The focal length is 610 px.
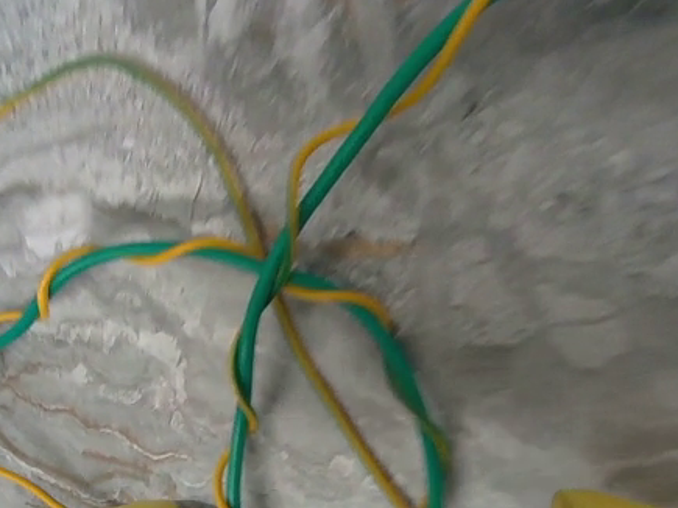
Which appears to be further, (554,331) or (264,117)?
(264,117)

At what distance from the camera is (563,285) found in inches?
4.00

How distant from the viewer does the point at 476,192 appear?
0.11 m

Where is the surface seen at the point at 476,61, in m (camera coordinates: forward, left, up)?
(0.107, -0.024, 0.033)

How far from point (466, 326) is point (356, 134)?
0.134 ft

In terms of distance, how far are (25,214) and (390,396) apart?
10.5 cm

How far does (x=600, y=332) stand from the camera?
0.326 ft

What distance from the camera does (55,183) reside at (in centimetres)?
15.2

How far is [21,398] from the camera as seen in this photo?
0.16 meters

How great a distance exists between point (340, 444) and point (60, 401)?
0.262 feet

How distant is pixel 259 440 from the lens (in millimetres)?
130

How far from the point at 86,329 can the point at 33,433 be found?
0.04 m

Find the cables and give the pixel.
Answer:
(282, 265)

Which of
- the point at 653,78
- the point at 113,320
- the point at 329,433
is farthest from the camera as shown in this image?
the point at 113,320

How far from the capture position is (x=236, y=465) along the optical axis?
0.12 meters

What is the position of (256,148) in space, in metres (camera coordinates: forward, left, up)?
(0.127, 0.017, 0.021)

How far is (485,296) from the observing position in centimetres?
10.8

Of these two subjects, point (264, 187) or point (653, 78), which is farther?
point (264, 187)
